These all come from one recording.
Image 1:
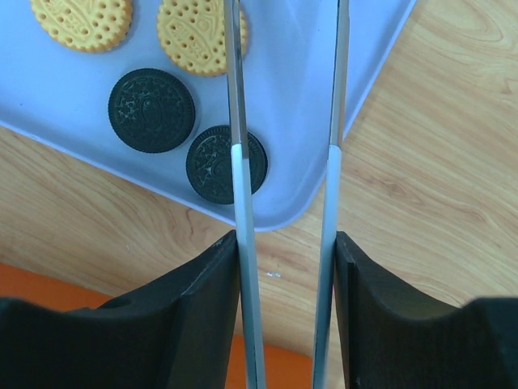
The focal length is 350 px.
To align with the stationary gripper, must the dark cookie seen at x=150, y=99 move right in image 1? yep
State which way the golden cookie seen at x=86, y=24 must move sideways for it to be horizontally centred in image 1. right
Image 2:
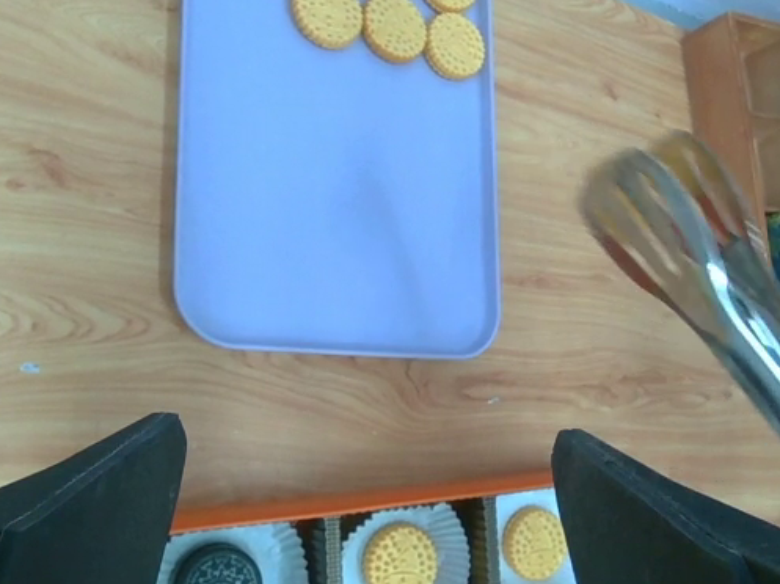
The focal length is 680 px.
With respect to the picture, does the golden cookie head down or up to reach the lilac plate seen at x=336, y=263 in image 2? up
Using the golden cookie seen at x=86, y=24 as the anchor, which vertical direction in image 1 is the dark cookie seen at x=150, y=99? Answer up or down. down
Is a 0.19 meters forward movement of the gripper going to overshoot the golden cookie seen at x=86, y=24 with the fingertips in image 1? yep
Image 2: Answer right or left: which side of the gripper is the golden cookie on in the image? right
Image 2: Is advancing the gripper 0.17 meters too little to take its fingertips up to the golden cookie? nope
